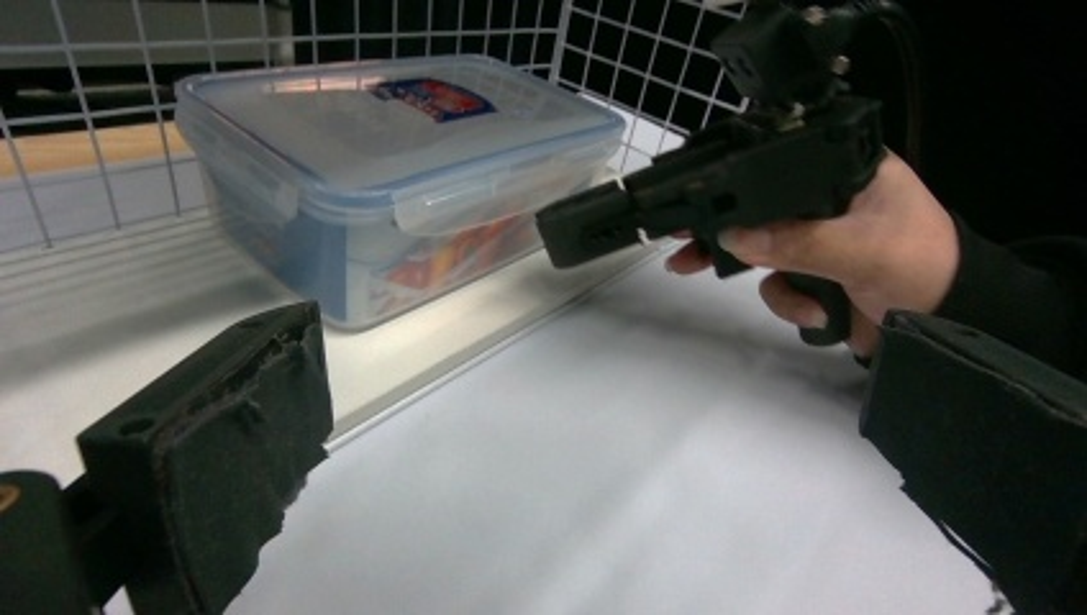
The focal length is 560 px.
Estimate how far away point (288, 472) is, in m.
0.078
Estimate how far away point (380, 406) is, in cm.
21.5
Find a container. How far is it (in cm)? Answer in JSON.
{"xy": [398, 165], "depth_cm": 21.9}
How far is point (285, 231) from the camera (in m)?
0.224
